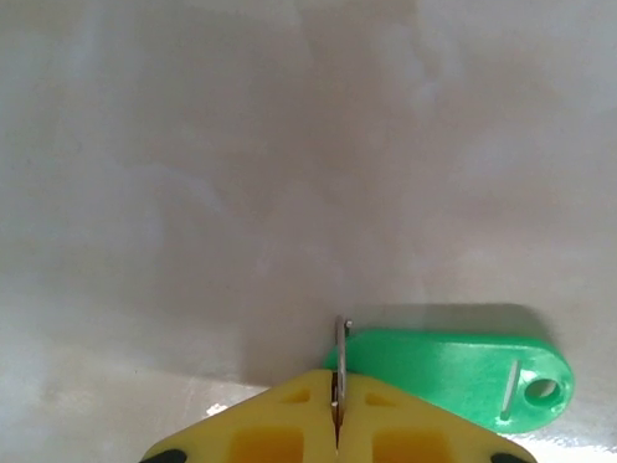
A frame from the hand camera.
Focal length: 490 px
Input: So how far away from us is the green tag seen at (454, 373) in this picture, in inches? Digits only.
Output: 3.6
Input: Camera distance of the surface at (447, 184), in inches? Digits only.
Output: 3.4
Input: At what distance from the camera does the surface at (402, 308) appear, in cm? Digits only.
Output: 9.4
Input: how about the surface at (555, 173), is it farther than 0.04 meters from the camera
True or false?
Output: true
